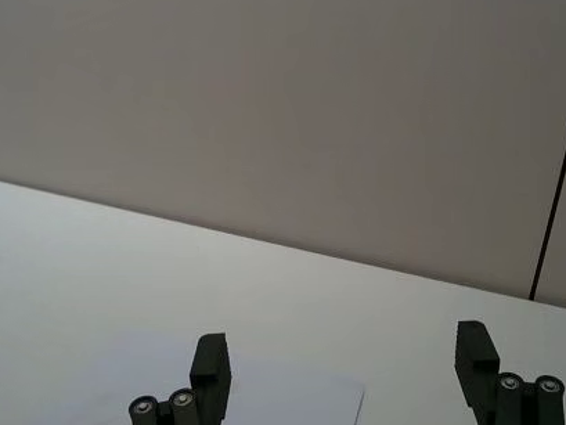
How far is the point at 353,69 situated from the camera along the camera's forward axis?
0.488 metres

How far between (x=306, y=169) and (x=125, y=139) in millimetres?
218

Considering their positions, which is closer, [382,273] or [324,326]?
[324,326]

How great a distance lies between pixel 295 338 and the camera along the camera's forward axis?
1.529ft

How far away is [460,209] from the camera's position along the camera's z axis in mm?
504

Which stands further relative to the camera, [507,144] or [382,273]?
[382,273]

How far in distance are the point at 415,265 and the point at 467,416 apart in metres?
0.182

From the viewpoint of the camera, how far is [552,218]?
47.4 cm

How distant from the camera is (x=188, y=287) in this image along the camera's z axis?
1.730 feet

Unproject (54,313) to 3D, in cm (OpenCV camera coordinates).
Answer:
(-19.7, 8.8, 49.0)

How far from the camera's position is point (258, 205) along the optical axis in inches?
23.35

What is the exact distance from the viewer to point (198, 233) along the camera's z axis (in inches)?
24.06

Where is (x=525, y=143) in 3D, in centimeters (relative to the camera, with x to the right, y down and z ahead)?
(20.9, -6.0, 45.4)

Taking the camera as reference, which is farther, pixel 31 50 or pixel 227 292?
pixel 31 50

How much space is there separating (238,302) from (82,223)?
230mm

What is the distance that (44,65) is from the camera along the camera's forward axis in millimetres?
628

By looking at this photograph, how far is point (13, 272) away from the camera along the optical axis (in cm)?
54.3

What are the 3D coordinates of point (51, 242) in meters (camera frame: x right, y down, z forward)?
(-0.240, 0.032, 0.590)

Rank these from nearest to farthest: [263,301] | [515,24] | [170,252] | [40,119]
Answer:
[515,24]
[263,301]
[170,252]
[40,119]

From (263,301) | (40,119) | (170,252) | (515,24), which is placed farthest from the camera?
(40,119)

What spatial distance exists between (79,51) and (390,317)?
16.92 inches

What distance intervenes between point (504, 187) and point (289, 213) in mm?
220

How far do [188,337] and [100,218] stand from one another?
0.786 feet
